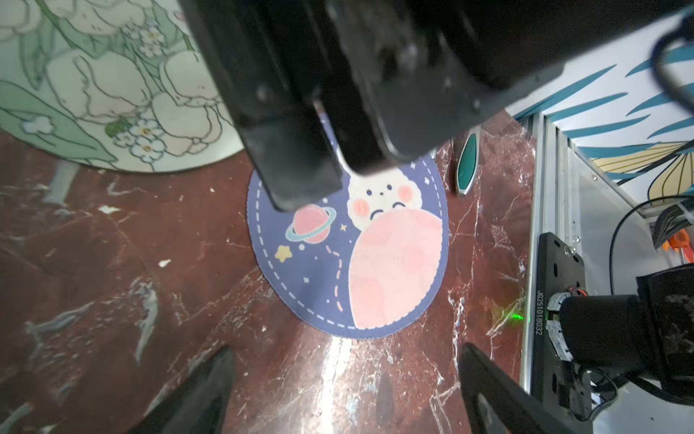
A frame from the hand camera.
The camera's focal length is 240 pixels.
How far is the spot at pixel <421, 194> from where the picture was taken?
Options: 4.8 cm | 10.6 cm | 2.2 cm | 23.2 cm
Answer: 23.2 cm
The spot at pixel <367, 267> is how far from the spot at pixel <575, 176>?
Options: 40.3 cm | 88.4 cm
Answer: 40.3 cm
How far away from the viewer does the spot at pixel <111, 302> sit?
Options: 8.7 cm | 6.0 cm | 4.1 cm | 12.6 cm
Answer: 12.6 cm
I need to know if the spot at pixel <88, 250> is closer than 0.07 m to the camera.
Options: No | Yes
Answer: No
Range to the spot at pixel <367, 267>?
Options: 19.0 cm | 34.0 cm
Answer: 19.0 cm
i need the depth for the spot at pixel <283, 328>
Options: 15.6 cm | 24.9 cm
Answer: 15.6 cm
